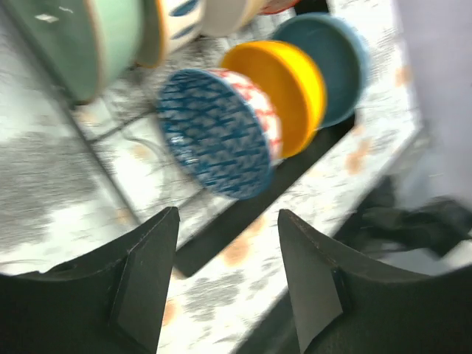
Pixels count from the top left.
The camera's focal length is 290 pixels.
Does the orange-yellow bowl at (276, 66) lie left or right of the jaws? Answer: Right, judging by the image.
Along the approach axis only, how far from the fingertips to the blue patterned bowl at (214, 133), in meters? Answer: Around 0.12 meters to go.
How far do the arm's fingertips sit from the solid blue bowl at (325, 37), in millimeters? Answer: About 214 millimeters from the solid blue bowl at (325, 37).
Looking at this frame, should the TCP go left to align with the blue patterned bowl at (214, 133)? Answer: Yep.
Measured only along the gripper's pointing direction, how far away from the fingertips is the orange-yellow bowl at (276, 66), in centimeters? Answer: Around 14 centimeters to go.
